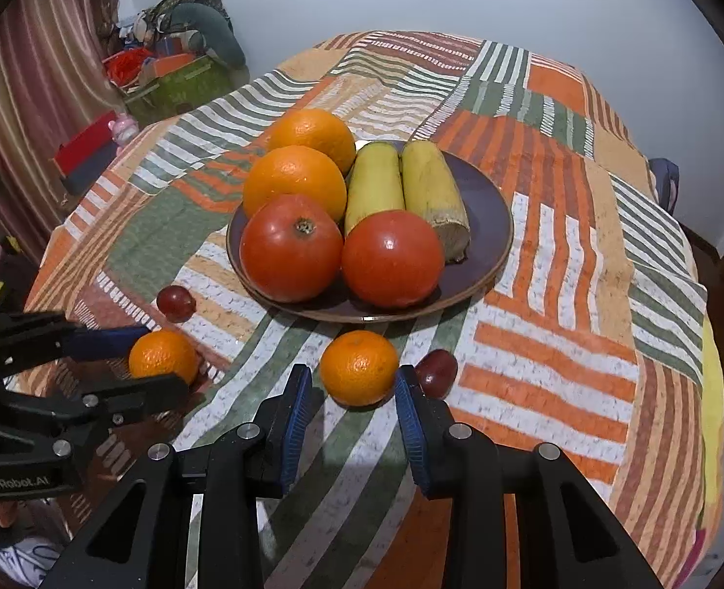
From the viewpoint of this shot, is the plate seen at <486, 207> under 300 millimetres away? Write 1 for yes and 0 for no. 1
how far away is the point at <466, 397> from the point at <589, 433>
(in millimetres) ~76 millimetres
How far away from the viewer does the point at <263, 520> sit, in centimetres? ~8.8 centimetres
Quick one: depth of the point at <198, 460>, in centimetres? ~6.4 centimetres
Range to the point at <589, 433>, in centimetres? ~11.1 centimetres
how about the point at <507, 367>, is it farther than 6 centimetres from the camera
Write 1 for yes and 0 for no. 1
